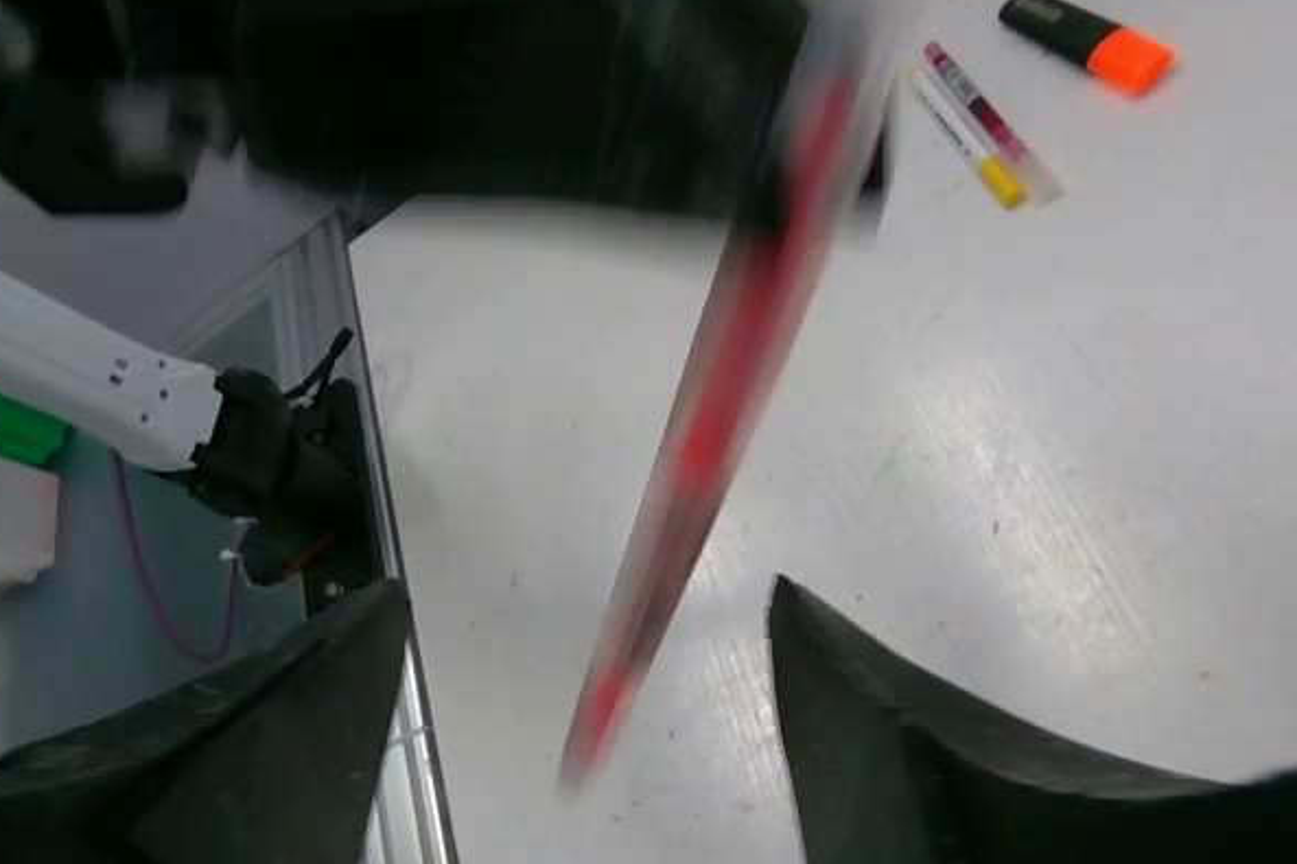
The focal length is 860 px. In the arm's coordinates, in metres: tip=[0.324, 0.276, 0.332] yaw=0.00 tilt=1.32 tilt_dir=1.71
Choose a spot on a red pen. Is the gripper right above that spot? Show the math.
Red pen: at (718, 390)
Spot straight below the gripper: (923, 770)
Gap right in the picture ≈ 0.046 m (as if seen from straight overhead; perspective puts the point's pixel left of the landing spot)
Gap up in the picture ≈ 0.004 m
Picture right, in the arm's axes = (cos(yaw), sin(yaw)) = (cos(0.00), sin(0.00)) = (1.000, 0.000)
Picture up, in the arm's axes = (-sin(yaw), cos(yaw)) = (0.000, 1.000)
Move = gap right × picture right + gap up × picture up = 0.046 × (1.000, 0.000) + 0.004 × (0.000, 1.000) = (0.046, 0.004) m
Goal = tip + move = (0.324, 0.276) + (0.046, 0.004) = (0.370, 0.280) m
Length of the move = √(0.046² + 0.004²) = 0.046 m
Lined up (within 0.02 m)? 0.046 ≥ 0.02, so no
